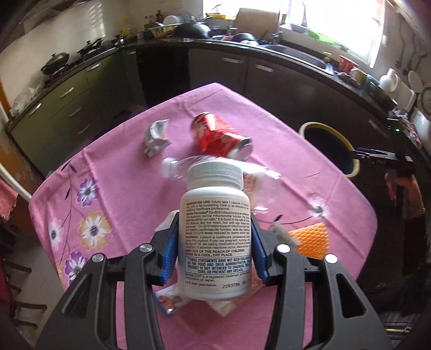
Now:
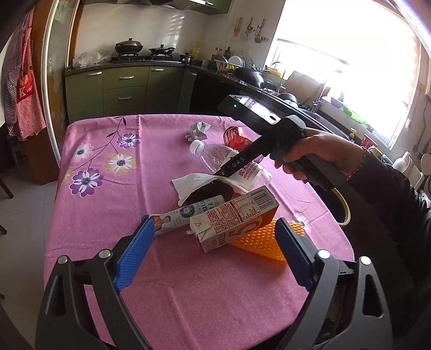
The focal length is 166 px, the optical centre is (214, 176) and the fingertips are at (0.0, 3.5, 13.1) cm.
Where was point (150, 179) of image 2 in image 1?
[132, 241]
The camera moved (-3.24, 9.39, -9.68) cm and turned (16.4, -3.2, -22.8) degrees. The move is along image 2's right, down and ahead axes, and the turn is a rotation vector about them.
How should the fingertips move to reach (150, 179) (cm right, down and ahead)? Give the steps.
Same point in image 1: (132, 241)
Lens distortion: large, but it mostly cancels out here
Corrected for the turn = (132, 241) rotated by (-16.4, 3.2, 22.8) degrees = (103, 257)
Shift in y = 257 - 179 = 78 px
Pixels from centre = 257 - 176 = 81 px
Depth = (focal length * move down - pixels from centre * move ahead) / shift = (166 * 9.39 - 81 * (-9.68)) / 78 = (1558.74 - (-784.08)) / 78 = 2342.82 / 78 = 30.0 cm
Right of the camera: about -12.2 cm
Down from the camera: about 0.6 cm
Offset = (right, down, depth) - fingertips = (-12.2, 0.6, 30.0) - (0.0, 3.5, 13.1) = (-12.2, -2.9, 16.9) cm
Between the fingers? no
